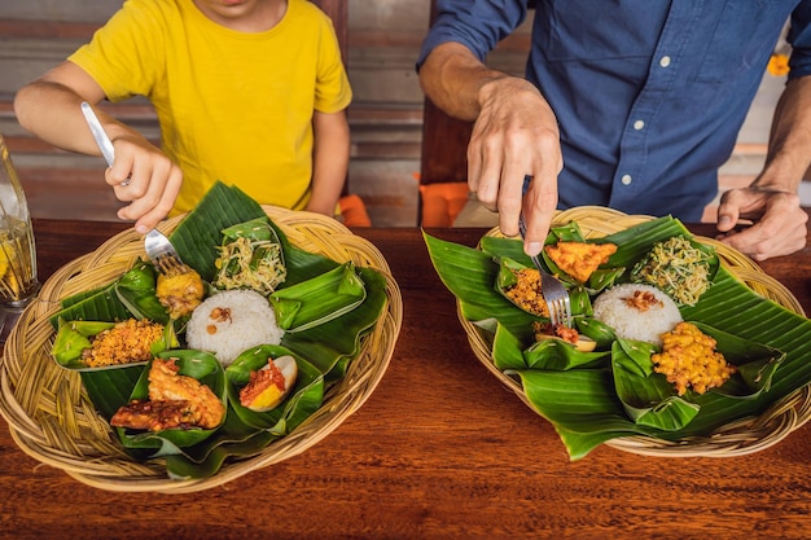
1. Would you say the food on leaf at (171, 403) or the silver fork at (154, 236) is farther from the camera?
silver fork
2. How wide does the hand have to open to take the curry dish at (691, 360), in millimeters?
60
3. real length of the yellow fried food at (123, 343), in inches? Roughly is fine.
3
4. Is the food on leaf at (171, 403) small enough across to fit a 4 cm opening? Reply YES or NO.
NO
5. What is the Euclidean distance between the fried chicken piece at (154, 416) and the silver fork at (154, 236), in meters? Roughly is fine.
0.20
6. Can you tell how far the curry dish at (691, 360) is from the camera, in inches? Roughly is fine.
25
